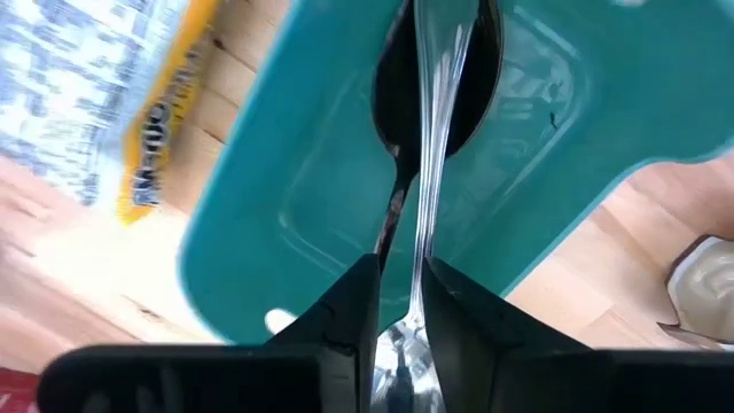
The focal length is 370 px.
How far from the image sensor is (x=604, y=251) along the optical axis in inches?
6.35

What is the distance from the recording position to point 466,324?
2.76 inches

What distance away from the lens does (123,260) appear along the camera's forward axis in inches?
7.90

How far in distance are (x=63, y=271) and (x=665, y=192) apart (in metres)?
0.302

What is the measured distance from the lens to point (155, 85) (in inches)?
4.99

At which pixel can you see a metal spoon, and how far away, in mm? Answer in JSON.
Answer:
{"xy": [427, 172], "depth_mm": 120}

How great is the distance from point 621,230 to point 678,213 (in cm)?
2.1

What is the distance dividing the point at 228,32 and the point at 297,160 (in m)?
0.057

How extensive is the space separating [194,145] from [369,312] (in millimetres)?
132

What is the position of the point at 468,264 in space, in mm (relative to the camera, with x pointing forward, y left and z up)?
(154, -42, -23)

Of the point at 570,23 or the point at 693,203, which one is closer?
the point at 570,23

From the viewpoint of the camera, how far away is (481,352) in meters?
0.064

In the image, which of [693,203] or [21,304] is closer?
[693,203]

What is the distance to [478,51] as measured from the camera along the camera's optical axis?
12.6cm

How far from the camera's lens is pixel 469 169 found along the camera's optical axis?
0.151m

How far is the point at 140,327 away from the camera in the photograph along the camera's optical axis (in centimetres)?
21.9

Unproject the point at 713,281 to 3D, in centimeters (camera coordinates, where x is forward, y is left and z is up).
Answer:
(14.7, -13.8, -2.9)

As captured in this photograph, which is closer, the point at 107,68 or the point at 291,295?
the point at 107,68
